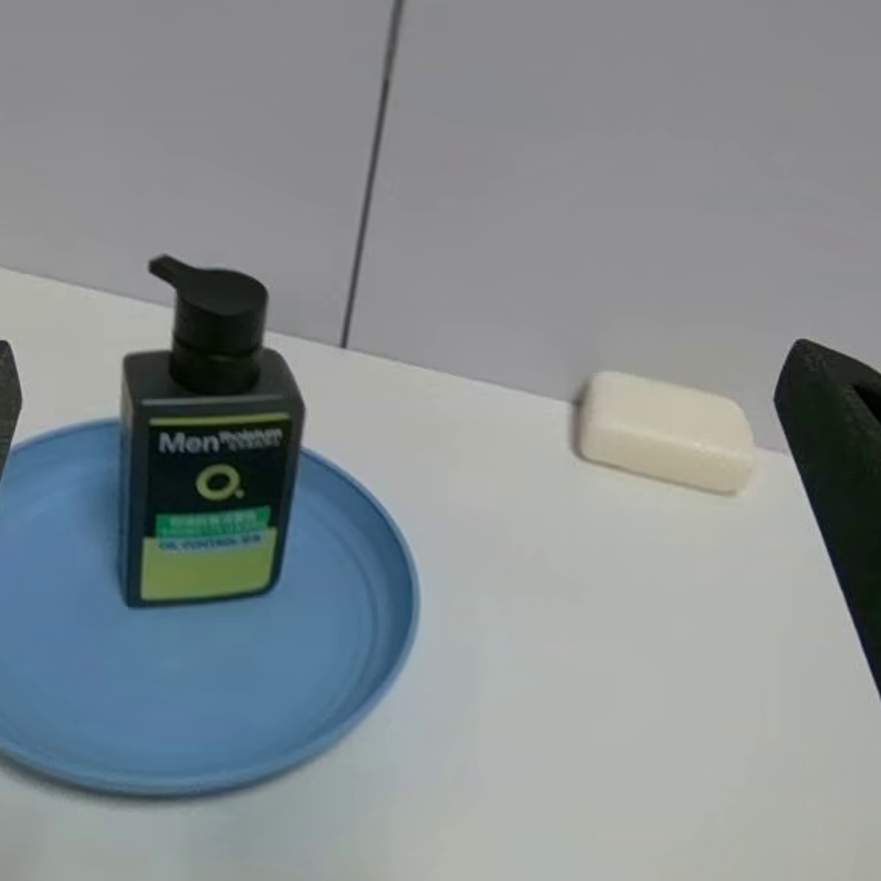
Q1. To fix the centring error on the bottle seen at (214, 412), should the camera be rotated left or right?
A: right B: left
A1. B: left

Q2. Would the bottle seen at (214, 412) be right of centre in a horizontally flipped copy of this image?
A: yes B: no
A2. A: yes

